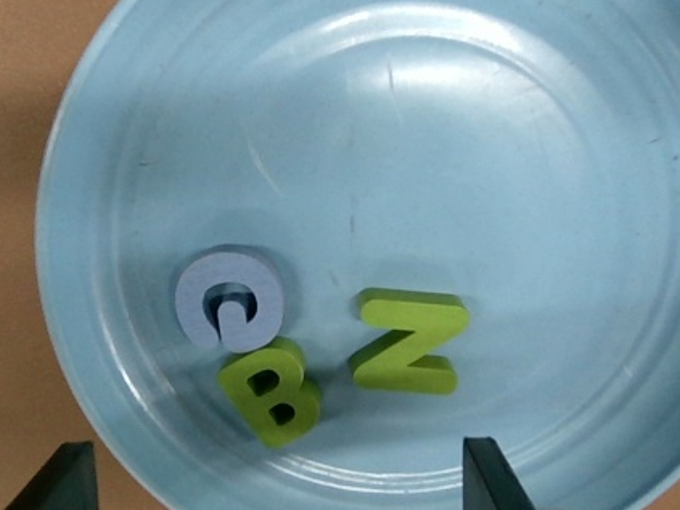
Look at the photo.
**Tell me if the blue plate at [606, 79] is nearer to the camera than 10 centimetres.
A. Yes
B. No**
B

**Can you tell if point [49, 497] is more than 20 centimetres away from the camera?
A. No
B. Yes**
A

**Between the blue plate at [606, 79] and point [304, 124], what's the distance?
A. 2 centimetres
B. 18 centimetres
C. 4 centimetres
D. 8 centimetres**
D

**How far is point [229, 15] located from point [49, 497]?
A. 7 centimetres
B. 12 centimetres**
B

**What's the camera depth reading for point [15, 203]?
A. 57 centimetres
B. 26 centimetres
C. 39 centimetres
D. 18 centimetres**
D

